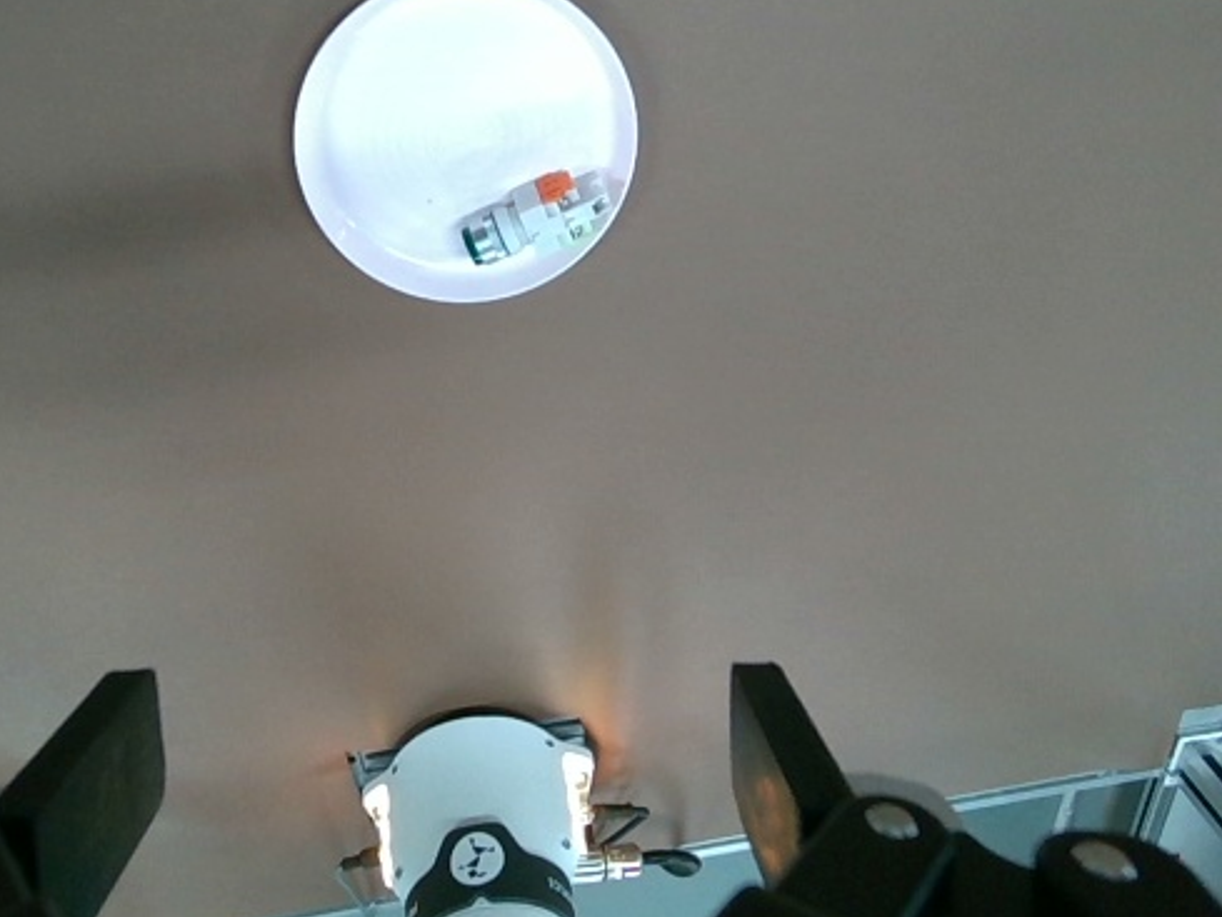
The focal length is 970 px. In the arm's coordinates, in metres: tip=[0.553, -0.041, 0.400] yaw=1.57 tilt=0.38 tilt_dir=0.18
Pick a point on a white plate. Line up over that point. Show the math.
White plate: at (463, 83)
Going straight down, the gripper lands at: (425, 90)
Gap right in the image ≈ 0.020 m
Gap up in the image ≈ 0.002 m
Image right, in the arm's axes = (cos(yaw), sin(yaw)) = (cos(1.57), sin(1.57)) = (0.001, 1.000)
Image up, in the arm's axes = (-sin(yaw), cos(yaw)) = (-1.000, 0.001)
Move = gap right · image right + gap up · image up = 0.020 · (0.001, 1.000) + 0.002 · (-1.000, 0.001) = (-0.002, 0.020) m
Goal = tip + move = (0.553, -0.041) + (-0.002, 0.020) = (0.551, -0.021) m
Distance to move = √((-0.002)² + 0.020²) = 0.02010 m
Lined up before moving (within 0.02 m)? 0.02010 ≥ 0.02, so no
